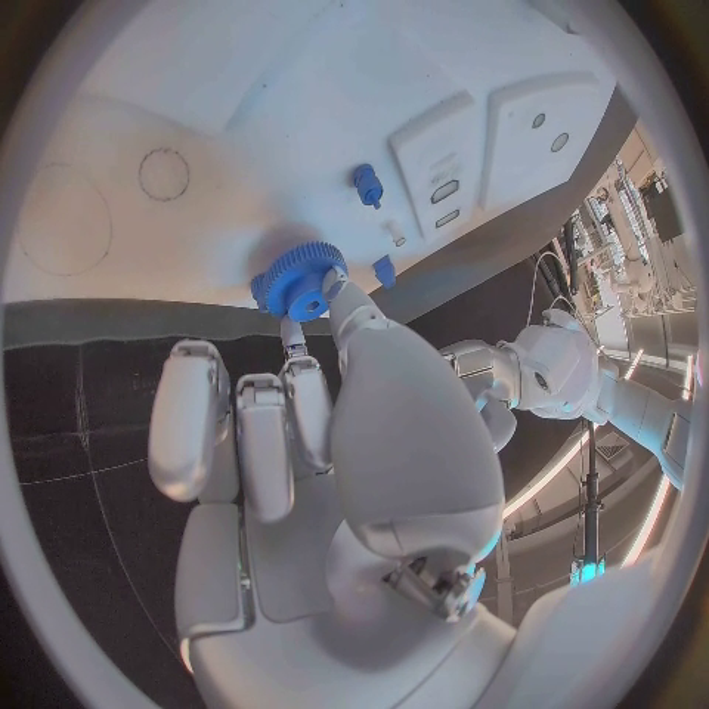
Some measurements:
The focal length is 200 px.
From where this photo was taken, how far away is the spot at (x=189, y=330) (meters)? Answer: 0.167 meters
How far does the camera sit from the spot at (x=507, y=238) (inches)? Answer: 9.8 inches
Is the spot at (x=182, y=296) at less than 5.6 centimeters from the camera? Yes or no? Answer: no
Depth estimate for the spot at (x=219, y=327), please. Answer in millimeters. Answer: 196 millimeters
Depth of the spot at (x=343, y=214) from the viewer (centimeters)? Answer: 12.7 centimeters
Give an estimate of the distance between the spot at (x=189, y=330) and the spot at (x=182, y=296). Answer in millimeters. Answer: 60 millimeters
